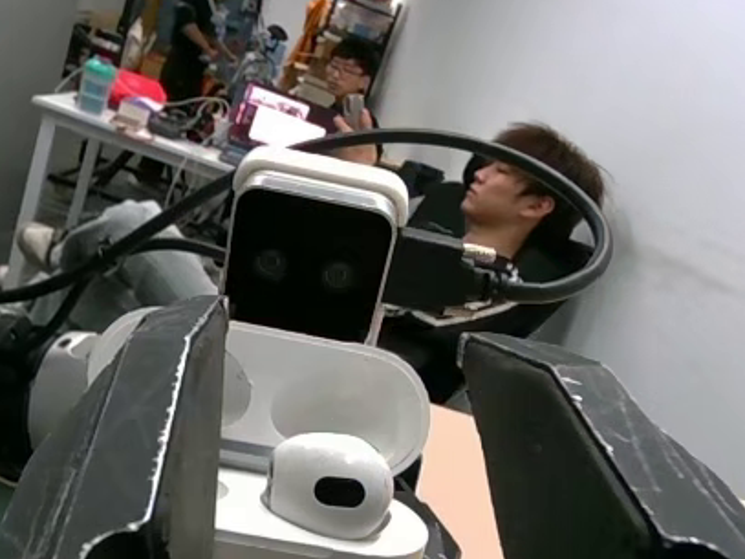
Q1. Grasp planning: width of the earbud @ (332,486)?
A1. About 0.8 inches.

